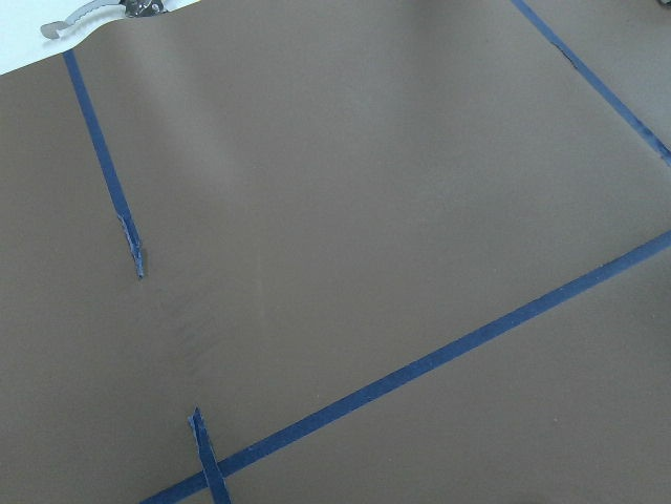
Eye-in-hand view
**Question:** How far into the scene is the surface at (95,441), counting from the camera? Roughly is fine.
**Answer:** 31 cm

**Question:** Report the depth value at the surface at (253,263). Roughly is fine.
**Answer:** 36 cm

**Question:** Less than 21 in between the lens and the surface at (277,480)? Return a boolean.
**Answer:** true

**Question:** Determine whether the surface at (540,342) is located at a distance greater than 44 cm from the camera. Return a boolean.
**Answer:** false

